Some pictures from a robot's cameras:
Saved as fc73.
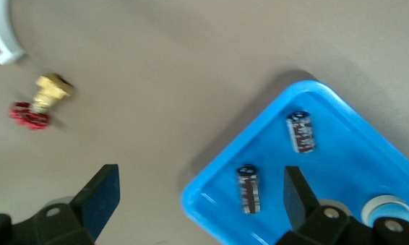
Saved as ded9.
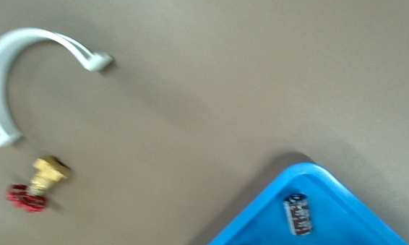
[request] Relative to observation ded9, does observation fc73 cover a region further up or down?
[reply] down
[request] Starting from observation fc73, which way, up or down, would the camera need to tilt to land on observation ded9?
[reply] up
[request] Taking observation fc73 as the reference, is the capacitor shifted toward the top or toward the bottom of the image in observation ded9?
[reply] toward the bottom
